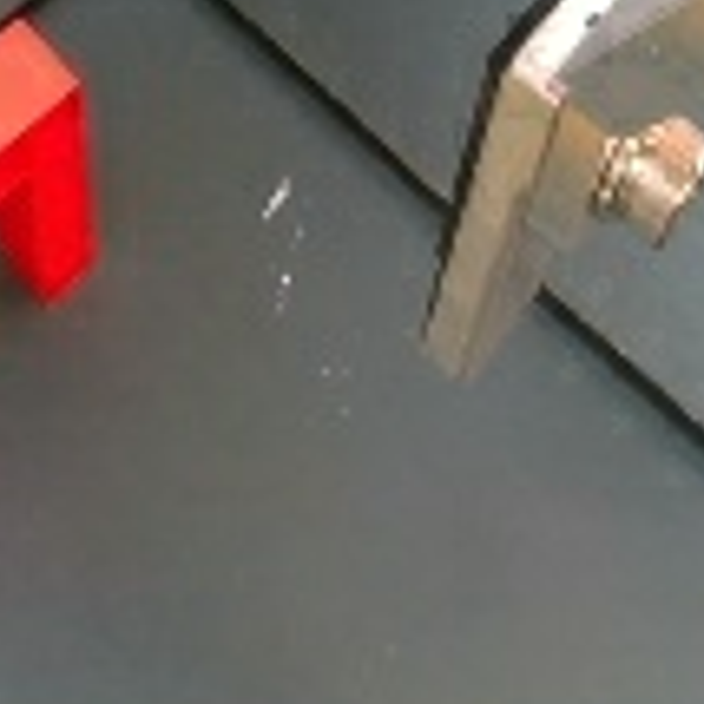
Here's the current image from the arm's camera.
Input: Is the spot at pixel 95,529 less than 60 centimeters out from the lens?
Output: Yes
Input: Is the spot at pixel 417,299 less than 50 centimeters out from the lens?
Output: Yes
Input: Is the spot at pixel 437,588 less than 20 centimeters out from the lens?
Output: No
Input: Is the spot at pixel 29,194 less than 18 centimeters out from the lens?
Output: No
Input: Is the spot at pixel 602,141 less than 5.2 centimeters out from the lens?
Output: No
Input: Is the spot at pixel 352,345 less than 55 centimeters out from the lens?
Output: Yes
